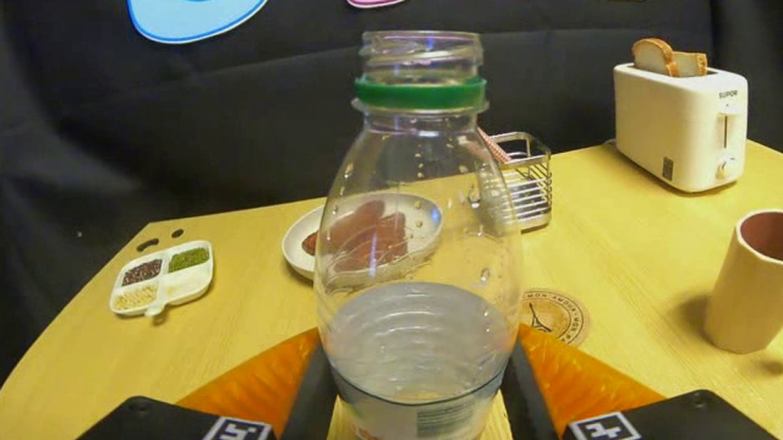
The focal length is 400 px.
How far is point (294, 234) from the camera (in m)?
0.450
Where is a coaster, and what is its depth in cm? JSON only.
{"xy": [553, 312], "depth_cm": 28.5}
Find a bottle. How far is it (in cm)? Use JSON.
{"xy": [417, 232], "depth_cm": 8.7}
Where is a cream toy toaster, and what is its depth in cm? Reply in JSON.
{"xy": [678, 110], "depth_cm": 41.1}
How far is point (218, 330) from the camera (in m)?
0.312
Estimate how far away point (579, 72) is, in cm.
70.4
